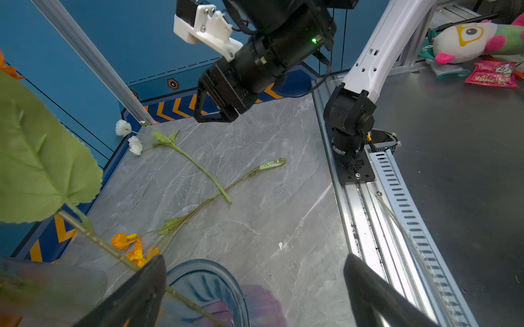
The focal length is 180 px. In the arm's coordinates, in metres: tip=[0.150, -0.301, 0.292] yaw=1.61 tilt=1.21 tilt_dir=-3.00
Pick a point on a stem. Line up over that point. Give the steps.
Stem: at (202, 312)
Where the gripper would land: (299, 312)
Error right in the picture ≈ -0.078 m
Error up in the picture ≈ -0.009 m
Picture right, in the arm's axes = (cos(yaw), sin(yaw)) = (cos(1.61), sin(1.61)) = (-0.039, 0.999)
Picture up, in the arm's axes = (-sin(yaw), cos(yaw)) = (-0.999, -0.039)
Move = error right × picture right + error up × picture up = -0.078 × (-0.039, 0.999) + (-0.009) × (-0.999, -0.039) = (0.012, -0.078) m
Goal = tip + move = (0.150, -0.301) + (0.012, -0.078) = (0.162, -0.379) m
Length of the move = √(0.012² + (-0.078)²) = 0.079 m
Already lined up (within 0.02 m)? 0.079 ≥ 0.02, so no
